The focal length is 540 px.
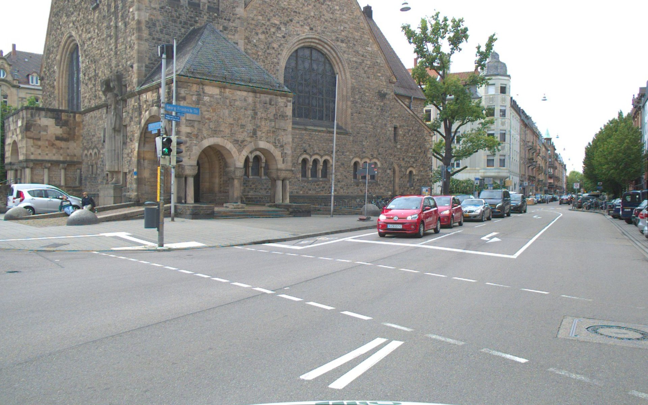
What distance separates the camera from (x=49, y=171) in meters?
38.1

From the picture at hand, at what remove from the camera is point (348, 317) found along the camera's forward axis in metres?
6.89

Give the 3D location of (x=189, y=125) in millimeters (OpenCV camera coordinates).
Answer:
(-7024, -3549, 27434)

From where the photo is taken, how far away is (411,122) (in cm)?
5050

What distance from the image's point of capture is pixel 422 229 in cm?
1953

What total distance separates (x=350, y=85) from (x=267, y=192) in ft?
37.8

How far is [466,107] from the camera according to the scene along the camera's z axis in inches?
2723

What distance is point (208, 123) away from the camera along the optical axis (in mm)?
28126

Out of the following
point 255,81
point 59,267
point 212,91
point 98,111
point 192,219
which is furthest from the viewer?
point 98,111

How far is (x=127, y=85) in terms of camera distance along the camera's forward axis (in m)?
32.4

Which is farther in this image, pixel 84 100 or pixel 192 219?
pixel 84 100

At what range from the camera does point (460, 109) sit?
227 feet

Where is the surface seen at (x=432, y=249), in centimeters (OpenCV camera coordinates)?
(291, 136, 1542)

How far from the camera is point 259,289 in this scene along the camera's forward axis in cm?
870

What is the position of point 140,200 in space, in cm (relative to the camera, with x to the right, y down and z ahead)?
(-1083, 7, 3134)

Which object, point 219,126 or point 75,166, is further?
point 75,166

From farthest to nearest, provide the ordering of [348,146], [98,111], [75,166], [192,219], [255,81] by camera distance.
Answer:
[348,146]
[75,166]
[98,111]
[255,81]
[192,219]

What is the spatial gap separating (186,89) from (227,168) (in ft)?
15.3

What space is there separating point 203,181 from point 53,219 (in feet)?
30.3

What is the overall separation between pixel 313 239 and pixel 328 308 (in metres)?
12.0

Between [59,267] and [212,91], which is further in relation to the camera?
[212,91]

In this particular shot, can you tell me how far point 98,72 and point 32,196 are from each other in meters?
10.3

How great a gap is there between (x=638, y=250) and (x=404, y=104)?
129 ft
